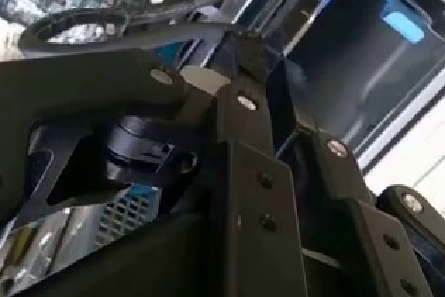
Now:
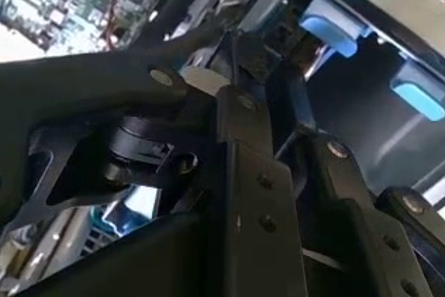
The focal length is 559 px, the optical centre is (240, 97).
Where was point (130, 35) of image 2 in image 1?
[125, 22]
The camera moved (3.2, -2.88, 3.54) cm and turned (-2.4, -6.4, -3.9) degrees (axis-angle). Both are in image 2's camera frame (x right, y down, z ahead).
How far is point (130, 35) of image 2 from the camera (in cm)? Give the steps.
In image 1: (125, 22)
Lens distortion: small
With the camera's turn undone = (125, 22) rotated by (2.4, 6.4, 3.9) degrees = (194, -6)
Parallax in x = 194 − 130 = 64 px
Pixels from centre = 194 − 240 = -46 px
Depth = (focal length × move right − pixels from centre × move ahead) ÷ parallax = (559 × 3.2 − (-46) × 3.54) ÷ 64 = (1788.8 − (-162.84)) ÷ 64 = 1951.64 ÷ 64 = 30.5 cm
